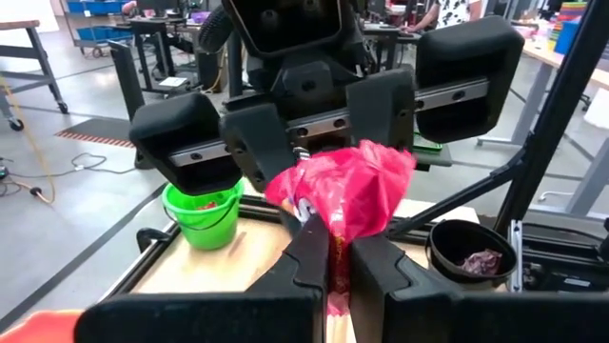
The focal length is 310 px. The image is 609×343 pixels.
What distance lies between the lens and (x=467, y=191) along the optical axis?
64.3 cm

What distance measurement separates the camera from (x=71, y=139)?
299.4cm

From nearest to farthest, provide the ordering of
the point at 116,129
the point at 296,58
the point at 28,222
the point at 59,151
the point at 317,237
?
the point at 317,237 → the point at 296,58 → the point at 28,222 → the point at 59,151 → the point at 116,129

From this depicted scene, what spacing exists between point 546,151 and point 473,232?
0.202 meters

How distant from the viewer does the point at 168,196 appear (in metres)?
0.647

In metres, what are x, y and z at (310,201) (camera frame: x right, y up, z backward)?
(0.001, -0.009, -0.105)

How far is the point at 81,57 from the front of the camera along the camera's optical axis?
4.725 meters

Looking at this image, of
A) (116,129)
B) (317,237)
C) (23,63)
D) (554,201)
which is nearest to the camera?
(317,237)

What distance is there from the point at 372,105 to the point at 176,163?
0.368 ft

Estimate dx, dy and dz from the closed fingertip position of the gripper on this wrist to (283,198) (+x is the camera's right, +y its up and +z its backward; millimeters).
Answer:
(-19, 10, -9)

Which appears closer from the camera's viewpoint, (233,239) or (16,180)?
(233,239)

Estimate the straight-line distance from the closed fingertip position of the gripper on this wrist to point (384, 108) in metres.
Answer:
0.063

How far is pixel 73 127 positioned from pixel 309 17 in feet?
13.097

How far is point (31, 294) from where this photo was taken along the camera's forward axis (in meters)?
1.546

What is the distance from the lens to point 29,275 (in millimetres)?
1643

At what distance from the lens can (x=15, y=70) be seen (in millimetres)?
3473

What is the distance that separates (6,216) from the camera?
2.037 m

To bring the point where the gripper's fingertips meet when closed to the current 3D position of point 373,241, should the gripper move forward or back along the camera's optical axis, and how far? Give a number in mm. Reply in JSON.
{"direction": "back", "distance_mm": 27}

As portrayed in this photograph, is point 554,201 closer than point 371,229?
No

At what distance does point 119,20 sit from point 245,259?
17.035 feet

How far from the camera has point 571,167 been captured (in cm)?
276.2

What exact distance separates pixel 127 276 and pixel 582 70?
2.902 feet

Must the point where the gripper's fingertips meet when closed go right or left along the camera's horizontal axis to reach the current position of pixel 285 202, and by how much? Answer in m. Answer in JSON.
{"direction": "left", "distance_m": 0.018}

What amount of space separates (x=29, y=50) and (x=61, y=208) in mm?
2326

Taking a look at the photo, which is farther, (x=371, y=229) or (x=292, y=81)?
(x=292, y=81)

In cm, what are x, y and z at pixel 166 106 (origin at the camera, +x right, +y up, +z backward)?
(-7.3, 3.5, -16.0)

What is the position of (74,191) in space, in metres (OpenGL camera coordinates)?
(-1.754, -0.125, -2.301)
